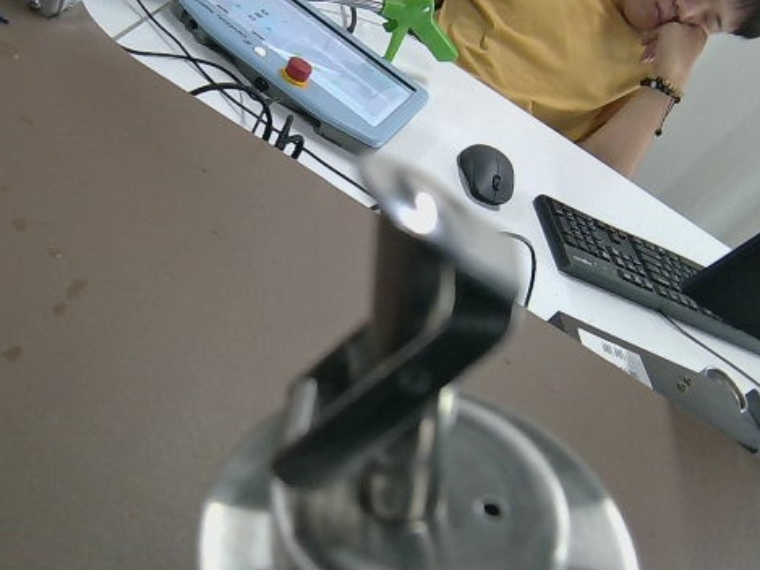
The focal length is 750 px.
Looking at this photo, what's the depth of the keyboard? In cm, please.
~96.0 centimetres
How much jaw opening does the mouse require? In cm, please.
~6.6 centimetres
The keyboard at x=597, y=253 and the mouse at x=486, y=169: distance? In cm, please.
~17.8 centimetres
